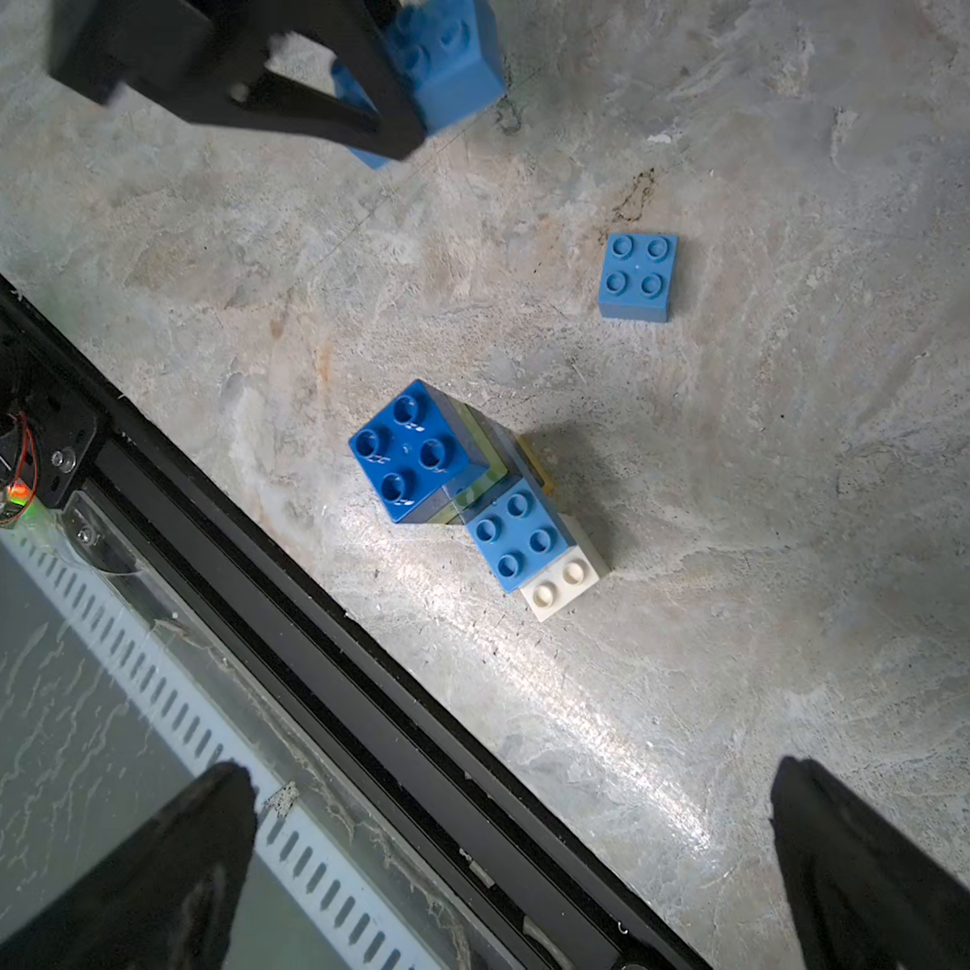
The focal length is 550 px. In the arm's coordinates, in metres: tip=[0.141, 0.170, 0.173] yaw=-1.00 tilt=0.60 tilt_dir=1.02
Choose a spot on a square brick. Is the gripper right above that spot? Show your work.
Square brick: pixel (637, 277)
Where the gripper would land: (608, 620)
Gap right in the picture ≈ 0.016 m
Gap up in the picture ≈ 0.145 m
Picture right, in the arm's axes = (cos(yaw), sin(yaw)) = (cos(-1.00), sin(-1.00)) = (0.540, -0.841)
Picture up, in the arm's axes = (-sin(yaw), cos(yaw)) = (0.841, 0.540)
Move = gap right * picture right + gap up * picture up = 0.016 * (0.540, -0.841) + 0.145 * (0.841, 0.540) = (0.131, 0.065) m
Goal = tip + move = (0.141, 0.170) + (0.131, 0.065) = (0.272, 0.235) m
Distance to move = sqrt(0.131^2 + 0.065^2) = 0.146 m
Lined up (within 0.02 m)? 0.146 >= 0.02, so no
